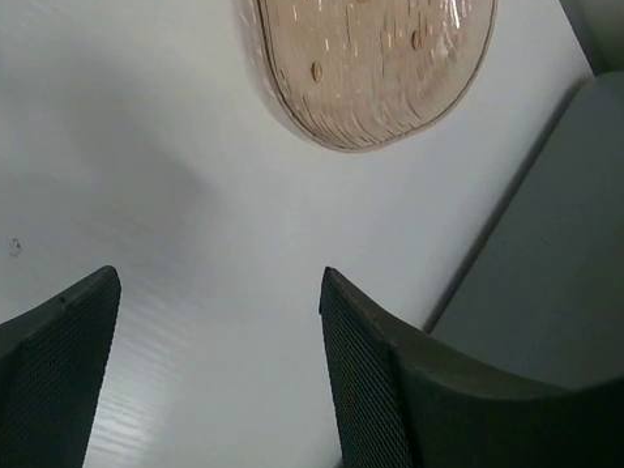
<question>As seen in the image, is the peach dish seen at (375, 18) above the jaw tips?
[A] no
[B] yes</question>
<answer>[B] yes</answer>
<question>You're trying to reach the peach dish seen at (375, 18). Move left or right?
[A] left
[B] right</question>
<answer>[B] right</answer>
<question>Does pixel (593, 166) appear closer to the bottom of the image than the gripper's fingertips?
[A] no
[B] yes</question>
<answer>[A] no</answer>
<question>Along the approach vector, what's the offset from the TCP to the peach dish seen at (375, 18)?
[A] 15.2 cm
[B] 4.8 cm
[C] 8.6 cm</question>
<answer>[A] 15.2 cm</answer>
